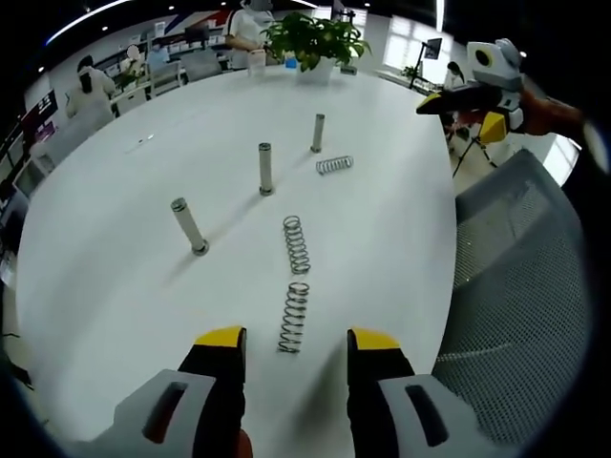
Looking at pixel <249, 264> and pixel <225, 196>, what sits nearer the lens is pixel <249, 264>.
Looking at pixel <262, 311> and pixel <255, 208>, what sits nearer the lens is pixel <262, 311>.
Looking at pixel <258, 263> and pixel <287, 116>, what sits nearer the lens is pixel <258, 263>.
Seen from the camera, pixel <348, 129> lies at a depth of 343 mm.
